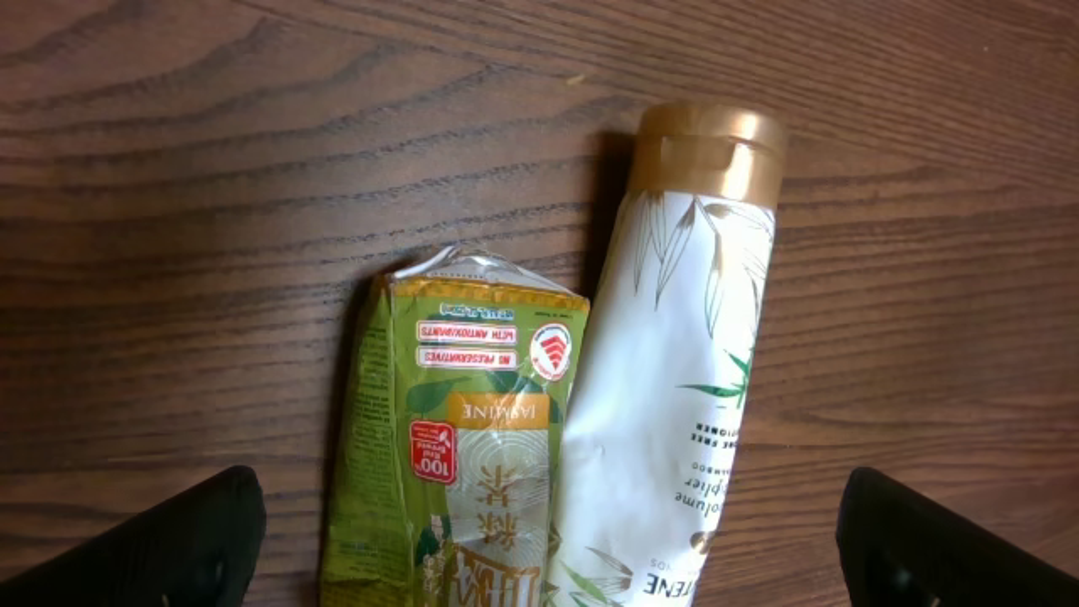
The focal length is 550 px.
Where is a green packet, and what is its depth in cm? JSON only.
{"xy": [474, 327], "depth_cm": 13.1}
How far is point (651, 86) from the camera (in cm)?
20.4
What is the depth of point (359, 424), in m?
0.139
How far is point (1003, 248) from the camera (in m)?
0.308
